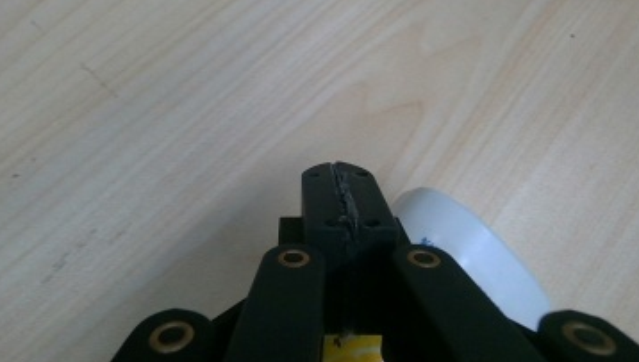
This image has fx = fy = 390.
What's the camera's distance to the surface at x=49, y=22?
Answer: About 5.4 inches
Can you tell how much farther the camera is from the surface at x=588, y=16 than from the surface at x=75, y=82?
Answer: About 1.7 inches
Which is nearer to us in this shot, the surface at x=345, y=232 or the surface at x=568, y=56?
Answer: The surface at x=345, y=232
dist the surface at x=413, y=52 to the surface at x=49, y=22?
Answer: About 5.5 inches
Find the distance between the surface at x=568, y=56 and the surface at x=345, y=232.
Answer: About 5.9 inches
